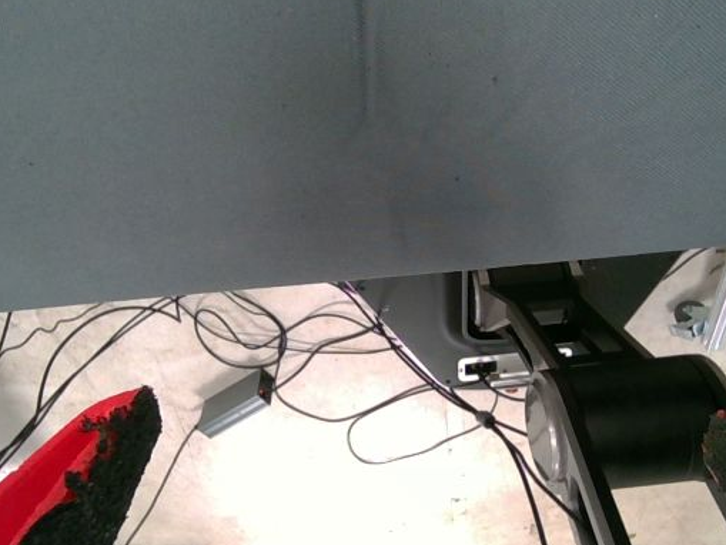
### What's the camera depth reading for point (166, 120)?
Close to 196 mm.

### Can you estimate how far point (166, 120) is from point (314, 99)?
Estimated: 52 mm.

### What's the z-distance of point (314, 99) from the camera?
About 194 mm.

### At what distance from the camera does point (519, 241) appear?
I'd estimate 228 mm.

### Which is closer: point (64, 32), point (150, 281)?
The nearer one is point (64, 32).

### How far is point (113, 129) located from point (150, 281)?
It's about 65 mm.

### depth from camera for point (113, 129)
Approximately 198 mm.

